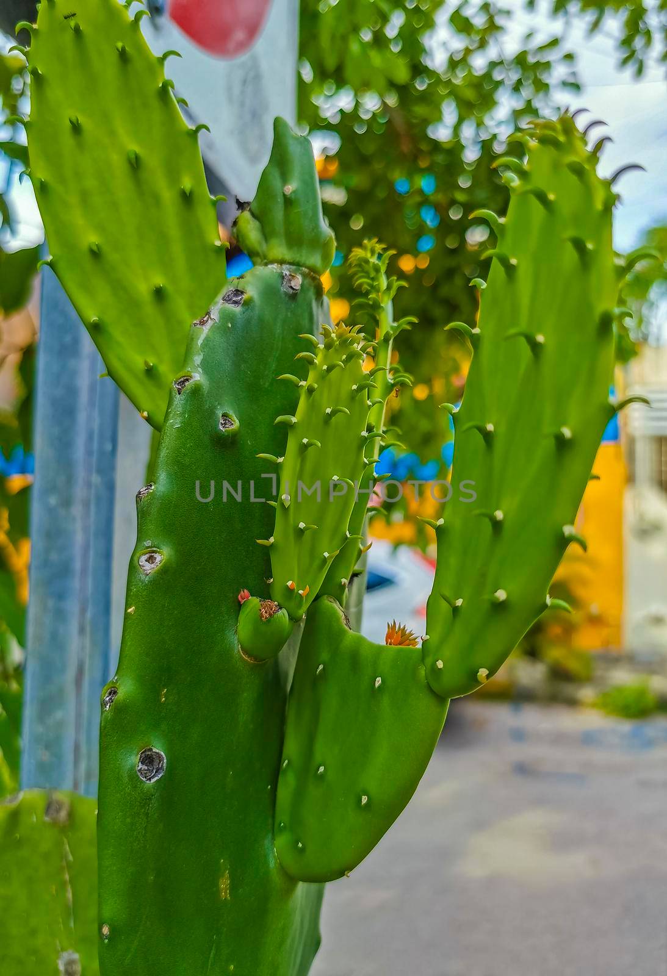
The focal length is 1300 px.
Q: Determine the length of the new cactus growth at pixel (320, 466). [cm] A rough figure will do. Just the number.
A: 10
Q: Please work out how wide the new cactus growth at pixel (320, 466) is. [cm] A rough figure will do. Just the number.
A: 3
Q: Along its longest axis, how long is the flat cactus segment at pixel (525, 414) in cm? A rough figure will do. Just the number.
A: 18
